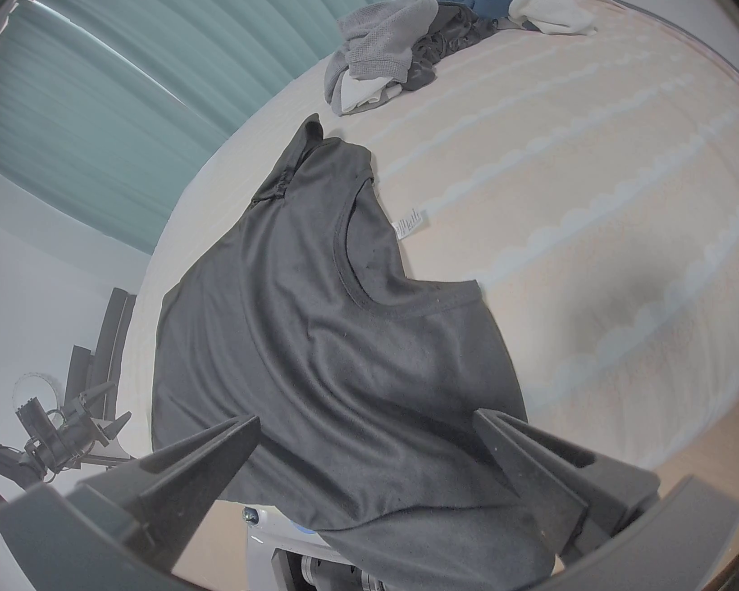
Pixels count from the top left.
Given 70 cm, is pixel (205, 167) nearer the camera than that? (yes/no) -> No
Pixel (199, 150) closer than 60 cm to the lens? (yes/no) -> No
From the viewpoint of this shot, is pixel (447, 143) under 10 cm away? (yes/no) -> No
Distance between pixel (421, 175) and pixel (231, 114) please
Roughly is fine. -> They're about 168 cm apart.
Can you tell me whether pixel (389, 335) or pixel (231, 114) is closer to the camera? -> Pixel (389, 335) is the nearer one.
